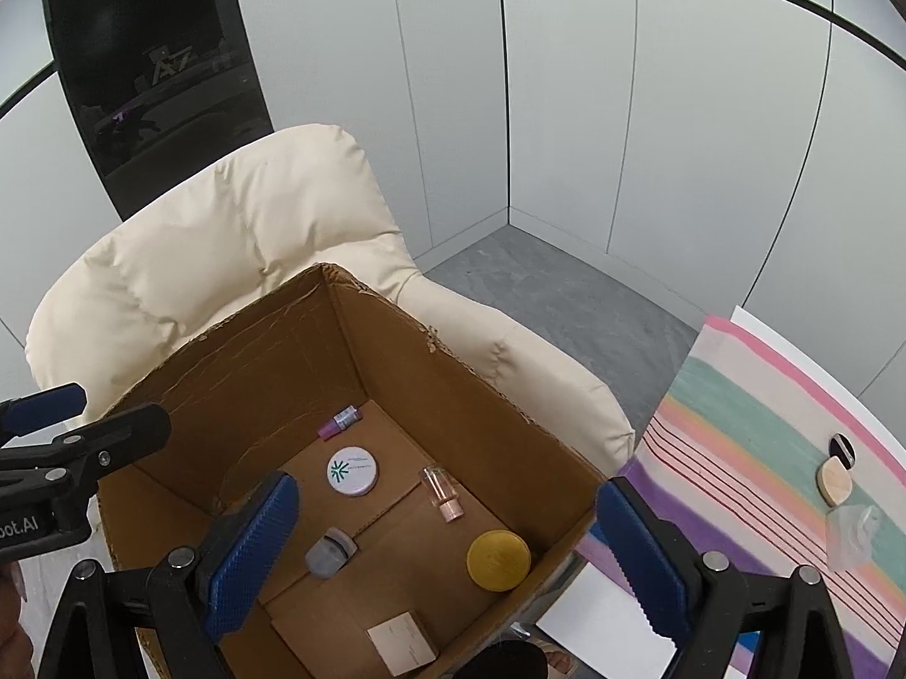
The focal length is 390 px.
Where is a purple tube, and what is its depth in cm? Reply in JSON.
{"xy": [338, 422], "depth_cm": 44.8}
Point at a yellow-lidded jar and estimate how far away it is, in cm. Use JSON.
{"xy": [498, 560], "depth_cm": 29.9}
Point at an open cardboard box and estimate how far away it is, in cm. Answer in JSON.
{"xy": [381, 314], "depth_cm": 28.9}
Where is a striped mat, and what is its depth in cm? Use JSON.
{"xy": [758, 414], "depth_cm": 36.7}
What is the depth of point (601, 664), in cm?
24.7
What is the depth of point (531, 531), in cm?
31.8
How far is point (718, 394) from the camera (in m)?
0.392
